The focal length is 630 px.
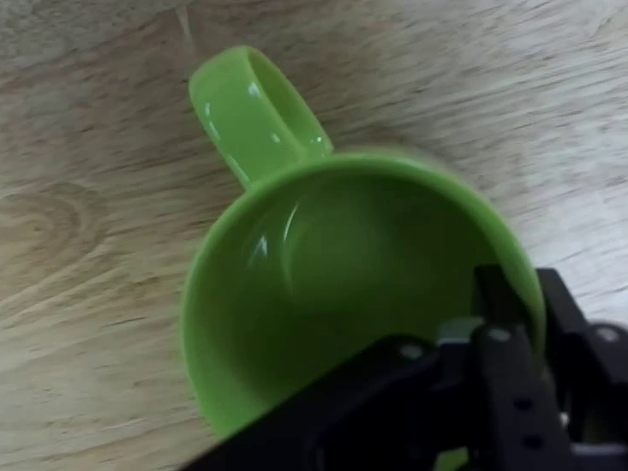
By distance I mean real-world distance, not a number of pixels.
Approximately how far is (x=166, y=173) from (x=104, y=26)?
59 mm

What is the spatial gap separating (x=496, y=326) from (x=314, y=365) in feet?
0.32

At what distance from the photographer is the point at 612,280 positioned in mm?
238

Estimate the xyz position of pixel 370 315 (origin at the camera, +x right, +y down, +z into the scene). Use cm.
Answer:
(2.0, 2.9, 22.3)

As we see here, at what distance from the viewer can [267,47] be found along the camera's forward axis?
244mm

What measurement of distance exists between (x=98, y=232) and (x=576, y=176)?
0.624 feet

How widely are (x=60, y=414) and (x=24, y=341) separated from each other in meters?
0.03

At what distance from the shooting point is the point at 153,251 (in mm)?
263

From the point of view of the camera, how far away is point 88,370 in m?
0.28

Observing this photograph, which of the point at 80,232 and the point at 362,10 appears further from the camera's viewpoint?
the point at 80,232

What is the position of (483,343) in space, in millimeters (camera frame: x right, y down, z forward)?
(34, 22, 121)

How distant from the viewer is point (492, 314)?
5.37 inches

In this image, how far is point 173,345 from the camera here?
0.880 ft

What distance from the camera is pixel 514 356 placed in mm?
114

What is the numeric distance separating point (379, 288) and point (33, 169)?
146 millimetres

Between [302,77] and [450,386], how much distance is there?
15.7cm

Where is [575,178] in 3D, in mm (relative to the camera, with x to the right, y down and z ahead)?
(102, -22, 234)

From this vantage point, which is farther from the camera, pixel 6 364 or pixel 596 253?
pixel 6 364

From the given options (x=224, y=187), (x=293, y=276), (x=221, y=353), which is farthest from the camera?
(x=224, y=187)

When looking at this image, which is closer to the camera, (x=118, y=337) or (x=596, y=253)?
(x=596, y=253)

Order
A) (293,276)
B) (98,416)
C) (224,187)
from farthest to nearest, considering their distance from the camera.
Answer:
(98,416)
(224,187)
(293,276)

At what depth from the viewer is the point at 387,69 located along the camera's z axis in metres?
0.24

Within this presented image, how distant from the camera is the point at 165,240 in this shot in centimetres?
26.2
